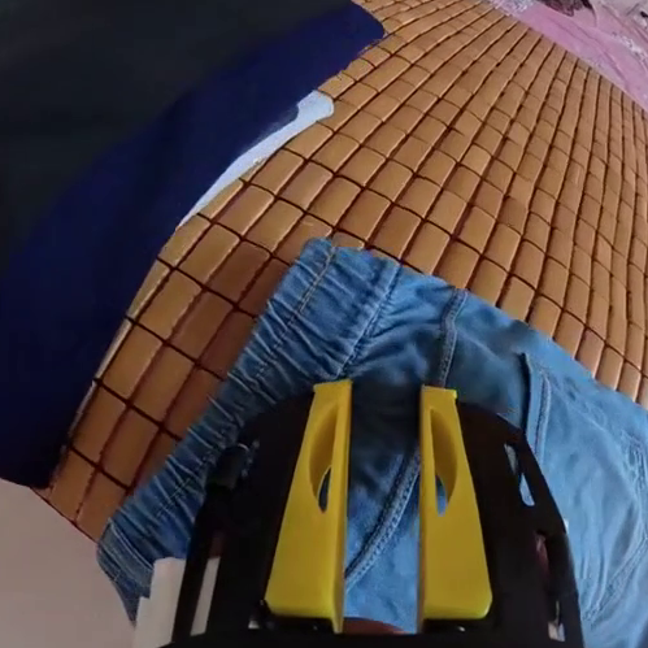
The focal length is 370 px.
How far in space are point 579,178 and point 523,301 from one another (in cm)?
19.3

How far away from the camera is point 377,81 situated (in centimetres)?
31.0

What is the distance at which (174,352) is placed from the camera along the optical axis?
202 mm

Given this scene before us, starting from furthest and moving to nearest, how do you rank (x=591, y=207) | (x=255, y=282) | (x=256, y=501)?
(x=591, y=207)
(x=255, y=282)
(x=256, y=501)

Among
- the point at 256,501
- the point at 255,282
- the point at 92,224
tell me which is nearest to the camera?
the point at 256,501

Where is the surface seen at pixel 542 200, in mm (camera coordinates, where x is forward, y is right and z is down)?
(279, 186, -117)

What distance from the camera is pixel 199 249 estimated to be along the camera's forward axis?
22.5 centimetres

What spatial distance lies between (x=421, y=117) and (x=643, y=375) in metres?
0.298

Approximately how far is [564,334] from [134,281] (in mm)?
275

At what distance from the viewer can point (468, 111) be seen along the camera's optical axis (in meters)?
0.310

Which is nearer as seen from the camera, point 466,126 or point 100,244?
point 100,244

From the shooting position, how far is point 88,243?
0.151 meters

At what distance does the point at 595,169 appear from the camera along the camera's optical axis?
315mm

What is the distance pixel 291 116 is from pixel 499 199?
0.173m

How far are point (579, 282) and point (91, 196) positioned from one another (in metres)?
0.324

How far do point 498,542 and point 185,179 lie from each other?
0.184 meters

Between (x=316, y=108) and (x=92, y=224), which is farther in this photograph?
(x=316, y=108)

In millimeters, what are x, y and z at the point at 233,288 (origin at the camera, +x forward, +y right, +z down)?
(218, -54, -22)

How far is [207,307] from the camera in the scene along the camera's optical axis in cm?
21.3

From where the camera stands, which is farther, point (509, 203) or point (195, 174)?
point (509, 203)

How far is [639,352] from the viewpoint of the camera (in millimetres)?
234

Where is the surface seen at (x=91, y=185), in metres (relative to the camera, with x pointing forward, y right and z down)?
(0.135, -0.098, -0.060)

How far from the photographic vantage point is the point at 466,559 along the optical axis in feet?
0.190
